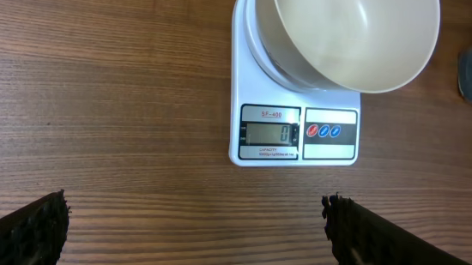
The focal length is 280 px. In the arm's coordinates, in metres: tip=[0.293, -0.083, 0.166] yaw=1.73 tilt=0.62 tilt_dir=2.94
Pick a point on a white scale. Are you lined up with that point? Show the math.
White scale: pixel (294, 128)
Spot straight below the gripper: (155, 168)
Offset right in the image ≈ 0.140 m
Offset up in the image ≈ 0.040 m
Image right, in the arm's axes = (cos(yaw), sin(yaw)) = (cos(1.73), sin(1.73)) = (-0.159, 0.987)
Image up, in the arm's axes = (-sin(yaw), cos(yaw)) = (-0.987, -0.159)
Move = offset right × image right + offset up × image up = 0.140 × (-0.159, 0.987) + 0.040 × (-0.987, -0.159) = (-0.062, 0.132) m
New position = tip + move = (0.293, -0.083) + (-0.062, 0.132) = (0.231, 0.049) m
Distance to move = √((-0.062)² + 0.132²) = 0.146 m
Lined up (within 0.02 m)? 0.146 ≥ 0.02, so no
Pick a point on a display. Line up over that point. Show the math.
Display: pixel (264, 133)
Spot straight below the gripper: (155, 168)
Offset right in the image ≈ 0.106 m
Offset up in the image ≈ 0.034 m
Image right, in the arm's axes = (cos(yaw), sin(yaw)) = (cos(1.73), sin(1.73)) = (-0.159, 0.987)
Image up, in the arm's axes = (-sin(yaw), cos(yaw)) = (-0.987, -0.159)
Move = offset right × image right + offset up × image up = 0.106 × (-0.159, 0.987) + 0.034 × (-0.987, -0.159) = (-0.050, 0.099) m
New position = tip + move = (0.293, -0.083) + (-0.050, 0.099) = (0.243, 0.016) m
Distance to move = √((-0.050)² + 0.099²) = 0.111 m
Lined up to begin with (within 0.02 m)? 0.111 ≥ 0.02, so no
